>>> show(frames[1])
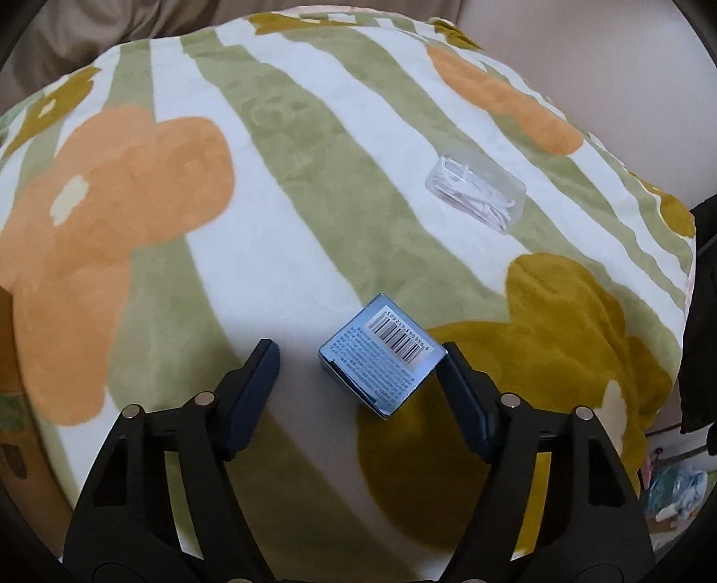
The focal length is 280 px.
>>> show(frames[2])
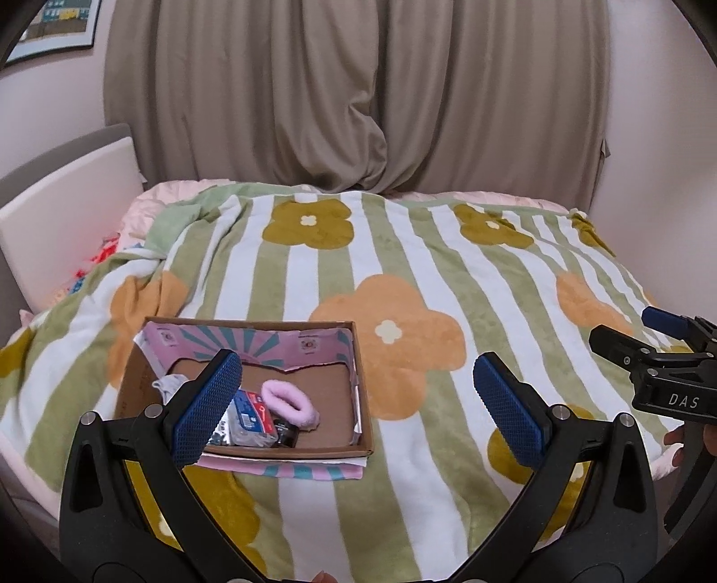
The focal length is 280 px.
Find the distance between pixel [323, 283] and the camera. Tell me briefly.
The camera is separated from pixel [323, 283] by 551 mm.

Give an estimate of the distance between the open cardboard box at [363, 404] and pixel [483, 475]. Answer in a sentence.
distance from the open cardboard box at [363, 404] to pixel [483, 475] is roughly 197 mm

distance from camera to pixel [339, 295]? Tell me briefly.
Along the camera's viewing axis, pixel [339, 295] is 530 mm out.

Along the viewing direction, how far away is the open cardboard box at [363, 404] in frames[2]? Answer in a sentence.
Seen from the camera, the open cardboard box at [363, 404] in frames[2] lies at a depth of 271 mm.

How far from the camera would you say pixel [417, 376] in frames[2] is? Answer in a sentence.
The estimated depth of pixel [417, 376] in frames[2] from the camera is 398 mm.

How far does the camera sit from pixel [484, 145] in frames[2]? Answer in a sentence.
Relative to the camera, pixel [484, 145] in frames[2] sits at a depth of 968 mm.

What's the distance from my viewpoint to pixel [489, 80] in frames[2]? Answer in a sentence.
By my estimate, pixel [489, 80] in frames[2] is 805 mm from the camera.

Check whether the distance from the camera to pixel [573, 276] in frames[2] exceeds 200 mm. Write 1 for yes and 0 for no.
1

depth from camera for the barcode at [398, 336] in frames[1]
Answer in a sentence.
The barcode at [398, 336] in frames[1] is at a depth of 102 mm.

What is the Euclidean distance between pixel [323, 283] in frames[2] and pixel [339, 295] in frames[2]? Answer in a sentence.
The vector from pixel [323, 283] in frames[2] to pixel [339, 295] in frames[2] has a length of 46 mm.

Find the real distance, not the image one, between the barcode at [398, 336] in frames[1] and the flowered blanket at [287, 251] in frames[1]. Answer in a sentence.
The distance from the barcode at [398, 336] in frames[1] to the flowered blanket at [287, 251] in frames[1] is 74 mm.

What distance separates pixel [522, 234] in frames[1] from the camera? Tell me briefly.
The depth of pixel [522, 234] in frames[1] is 194 mm.

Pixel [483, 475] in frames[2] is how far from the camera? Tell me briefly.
Pixel [483, 475] in frames[2] sits 257 mm from the camera.

